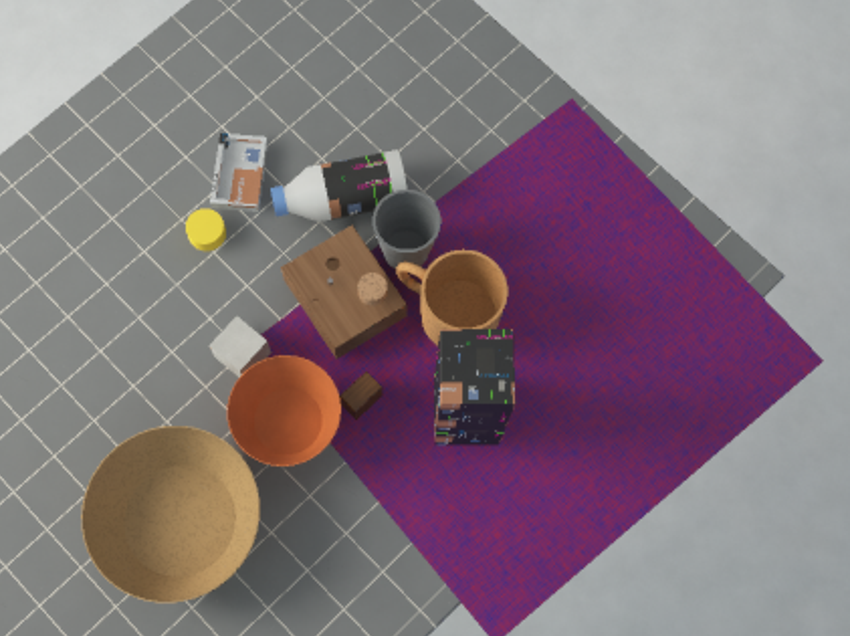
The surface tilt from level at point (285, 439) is 0 deg.
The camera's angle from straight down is 18 deg.
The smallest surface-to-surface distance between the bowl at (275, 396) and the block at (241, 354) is 0.4 in.
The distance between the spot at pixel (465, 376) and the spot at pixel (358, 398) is 6.5 in.
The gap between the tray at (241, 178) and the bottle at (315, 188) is 0.6 in.
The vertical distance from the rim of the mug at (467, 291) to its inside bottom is 2.9 in.
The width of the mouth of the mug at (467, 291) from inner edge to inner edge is 3.0 in.
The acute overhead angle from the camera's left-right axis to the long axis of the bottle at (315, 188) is 13 deg.
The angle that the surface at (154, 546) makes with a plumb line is 90 deg.
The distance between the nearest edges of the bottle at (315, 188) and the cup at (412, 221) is 0.5 in.
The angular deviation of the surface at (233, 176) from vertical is 89 deg.
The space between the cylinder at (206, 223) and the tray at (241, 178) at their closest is 0.4 in.
